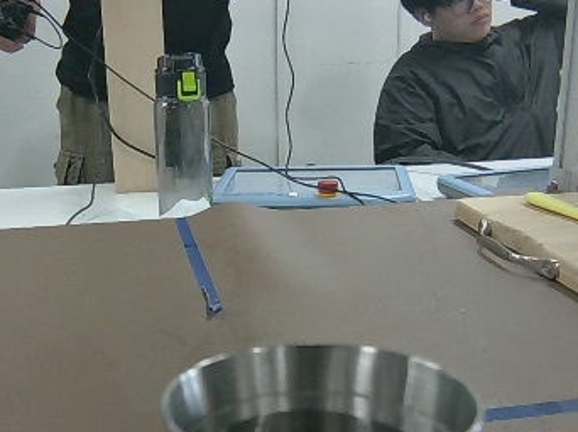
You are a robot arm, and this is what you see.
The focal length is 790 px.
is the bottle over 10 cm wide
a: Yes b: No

b

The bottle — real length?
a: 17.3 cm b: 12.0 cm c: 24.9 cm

a

